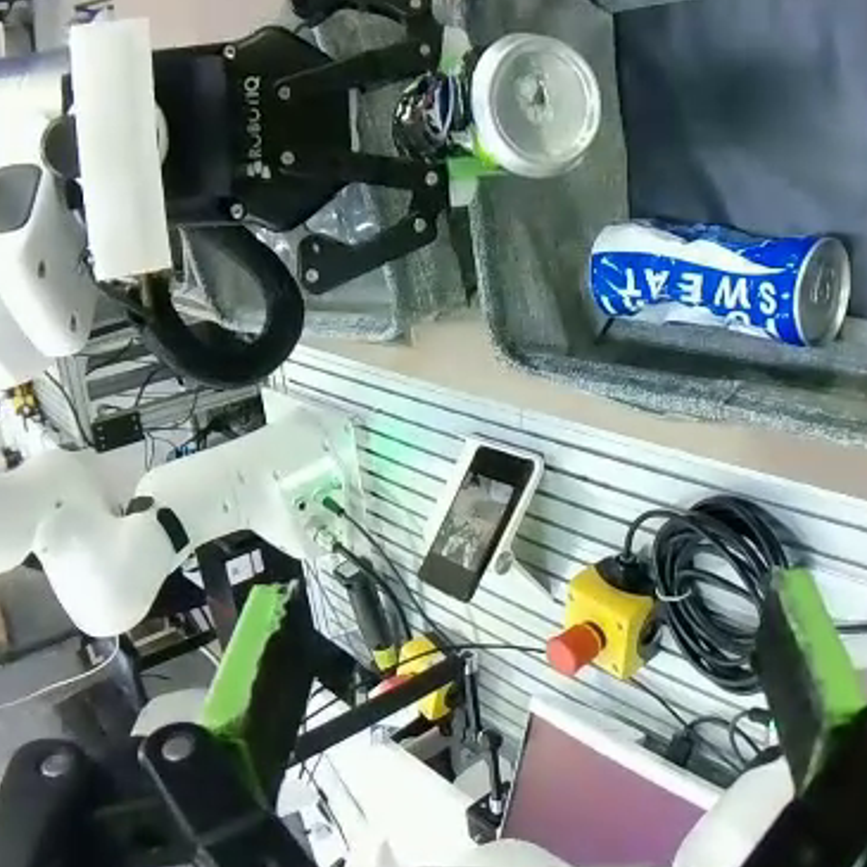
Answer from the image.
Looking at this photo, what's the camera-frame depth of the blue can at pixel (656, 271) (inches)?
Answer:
approx. 16.4 in
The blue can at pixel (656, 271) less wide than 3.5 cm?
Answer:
no
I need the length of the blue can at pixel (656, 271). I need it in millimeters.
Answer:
approx. 133 mm
